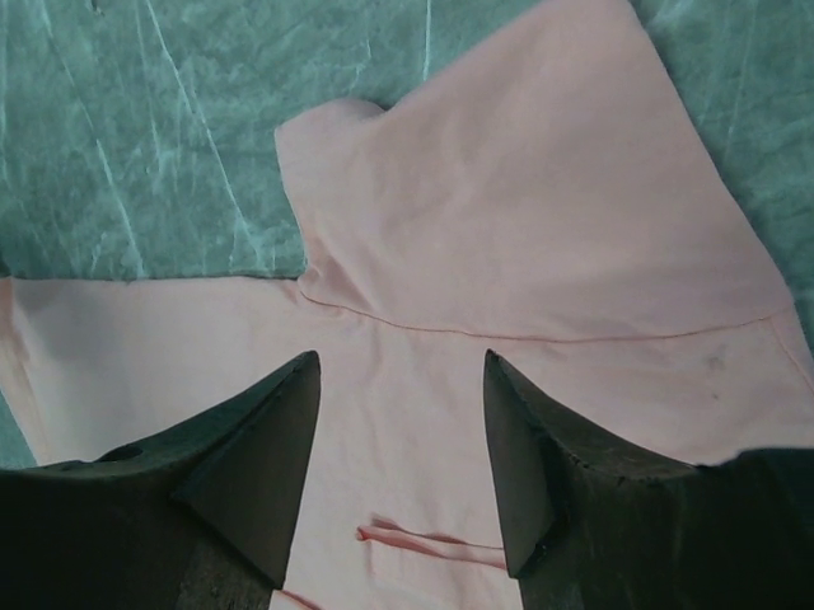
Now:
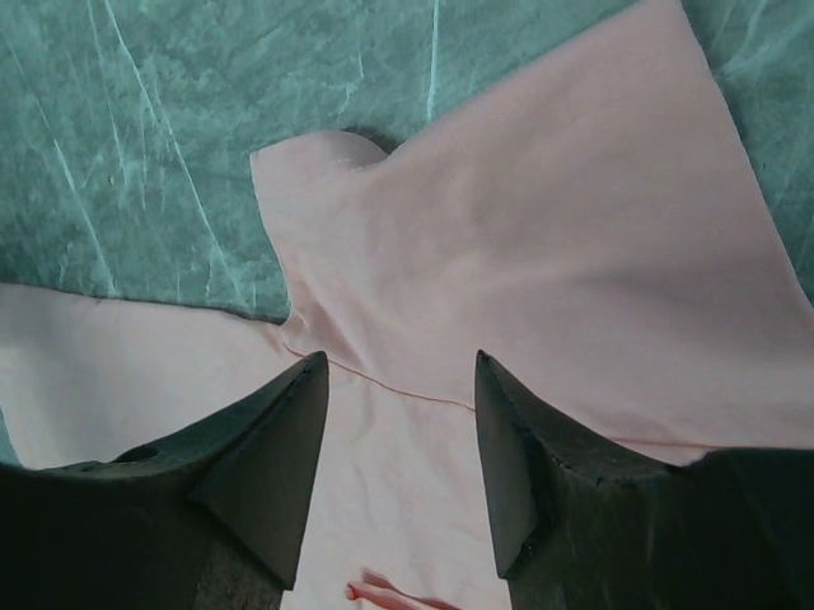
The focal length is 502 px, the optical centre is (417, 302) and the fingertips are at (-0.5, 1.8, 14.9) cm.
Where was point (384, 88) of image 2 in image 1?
[388, 64]
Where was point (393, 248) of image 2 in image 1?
[397, 192]
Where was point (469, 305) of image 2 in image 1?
[462, 239]
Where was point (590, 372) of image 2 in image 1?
[566, 286]
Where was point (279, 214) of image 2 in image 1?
[299, 176]
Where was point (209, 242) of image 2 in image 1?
[234, 214]
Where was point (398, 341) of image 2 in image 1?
[402, 279]
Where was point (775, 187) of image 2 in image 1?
[698, 110]
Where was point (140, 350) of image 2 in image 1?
[164, 326]
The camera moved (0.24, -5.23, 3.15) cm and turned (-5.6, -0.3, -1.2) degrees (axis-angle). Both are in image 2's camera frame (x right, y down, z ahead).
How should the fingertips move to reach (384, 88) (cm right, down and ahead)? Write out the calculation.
Match in image 1: (388, 64)
Lens distortion: small
Without the rotation = (388, 64) rotated by (5.6, 0.3, 1.2) degrees = (395, 0)
Disparity in y = 0 − 88 = -88 px
Pixels from centre = 0 − 302 = -302 px
Depth = (focal length × move down − pixels from centre × move ahead) ÷ disparity = (502 × (-5.23) − (-302) × 3.15) ÷ (-88) = (-2625.46 − (-951.3)) ÷ (-88) = -1674.16 ÷ (-88) = 19.0 cm
Right of the camera = (x − centre x) × depth ÷ focal length = (384 − 417) × 19.0 ÷ 502 = -1.2 cm
Down from the camera = (y − centre y) × depth ÷ focal length = (88 − 302) × 19.0 ÷ 502 = -8.1 cm
From the fingertips = (right, down, depth) − fingertips = (-1.2, -8.1, 19.0) − (-0.5, 1.8, 14.9) = (-0.7, -9.9, 4.1) cm
Would closing now pinch that exact spot? no
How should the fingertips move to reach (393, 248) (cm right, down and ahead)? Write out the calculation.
Match in image 1: (397, 192)
Lens distortion: small
Without the rotation = (397, 192) rotated by (5.6, 0.3, 1.2) degrees = (402, 139)
Disparity in y = 139 − 248 = -109 px
Pixels from centre = 139 − 302 = -163 px
Depth = (focal length × move down − pixels from centre × move ahead) ÷ disparity = (502 × (-5.23) − (-163) × 3.15) ÷ (-109) = (-2625.46 − (-513.45)) ÷ (-109) = -2112.01 ÷ (-109) = 19.4 cm
Right of the camera = (x − centre x) × depth ÷ focal length = (393 − 417) × 19.4 ÷ 502 = -0.9 cm
Down from the camera = (y − centre y) × depth ÷ focal length = (248 − 302) × 19.4 ÷ 502 = -2.1 cm
From the fingertips = (right, down, depth) − fingertips = (-0.9, -2.1, 19.4) − (-0.5, 1.8, 14.9) = (-0.4, -3.9, 4.5) cm
Would closing now pinch that exact spot? no
